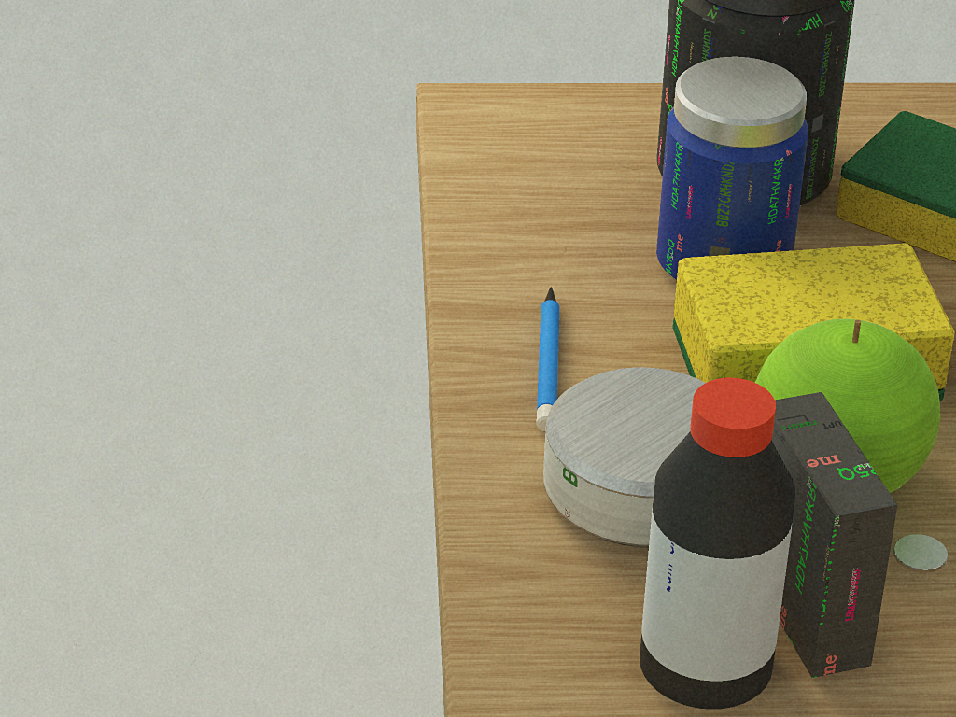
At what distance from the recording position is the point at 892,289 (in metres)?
1.14

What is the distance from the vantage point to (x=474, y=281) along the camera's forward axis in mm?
1201

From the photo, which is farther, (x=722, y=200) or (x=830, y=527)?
(x=722, y=200)

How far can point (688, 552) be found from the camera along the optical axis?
3.069 feet

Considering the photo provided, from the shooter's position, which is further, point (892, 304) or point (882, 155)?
point (882, 155)

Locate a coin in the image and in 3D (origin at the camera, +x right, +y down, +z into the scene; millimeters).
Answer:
(920, 553), at (182, 80, 1051)

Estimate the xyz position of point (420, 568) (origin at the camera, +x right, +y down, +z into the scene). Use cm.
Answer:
(-5.2, 18.8, 229.6)

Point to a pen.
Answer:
(548, 358)

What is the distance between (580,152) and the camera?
1.29m

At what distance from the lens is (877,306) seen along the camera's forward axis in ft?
3.69

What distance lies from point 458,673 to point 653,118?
42.5 centimetres

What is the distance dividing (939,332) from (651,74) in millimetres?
1915

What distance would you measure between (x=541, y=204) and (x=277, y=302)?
138.2 centimetres

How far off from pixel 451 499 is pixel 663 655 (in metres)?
0.14

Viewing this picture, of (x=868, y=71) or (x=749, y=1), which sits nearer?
(x=749, y=1)

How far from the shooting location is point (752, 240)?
117.0cm

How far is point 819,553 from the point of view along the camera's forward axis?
3.162ft

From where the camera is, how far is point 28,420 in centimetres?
245.0

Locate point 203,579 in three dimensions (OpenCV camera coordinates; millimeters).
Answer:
(-244, 197, 2276)
